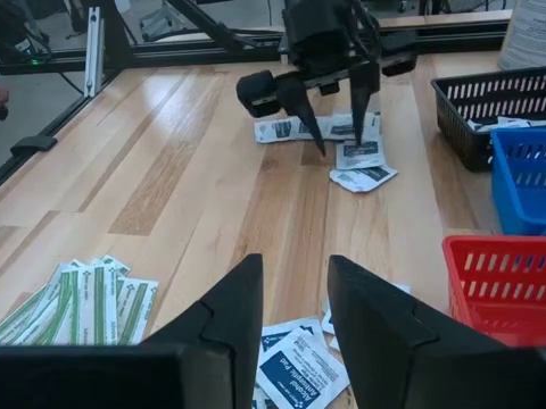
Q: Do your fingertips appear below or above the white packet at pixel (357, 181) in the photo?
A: below
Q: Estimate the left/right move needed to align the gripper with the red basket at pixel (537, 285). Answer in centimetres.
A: right 16.8
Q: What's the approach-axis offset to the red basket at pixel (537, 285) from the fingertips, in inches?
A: 4.2
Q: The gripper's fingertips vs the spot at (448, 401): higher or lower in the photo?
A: higher
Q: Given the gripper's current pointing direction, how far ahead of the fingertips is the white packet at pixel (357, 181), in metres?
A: 0.256
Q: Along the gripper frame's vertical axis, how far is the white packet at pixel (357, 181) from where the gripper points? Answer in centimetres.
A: down 5.1
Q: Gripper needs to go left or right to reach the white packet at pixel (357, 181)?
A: right
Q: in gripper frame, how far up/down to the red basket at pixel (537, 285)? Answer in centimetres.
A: down 7.7
